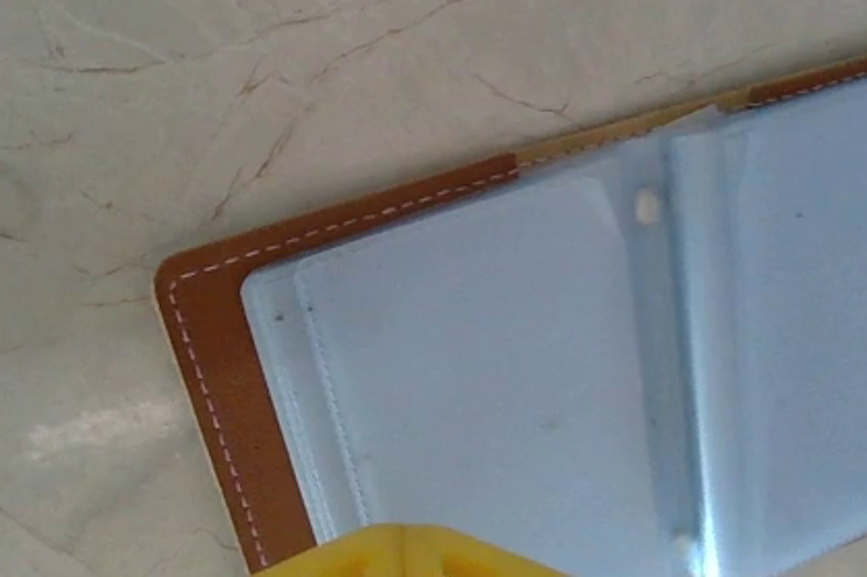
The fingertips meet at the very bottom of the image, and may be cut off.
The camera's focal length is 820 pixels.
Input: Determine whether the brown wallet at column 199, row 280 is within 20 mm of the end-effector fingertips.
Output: No.
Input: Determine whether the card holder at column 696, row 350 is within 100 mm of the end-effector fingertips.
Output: Yes.
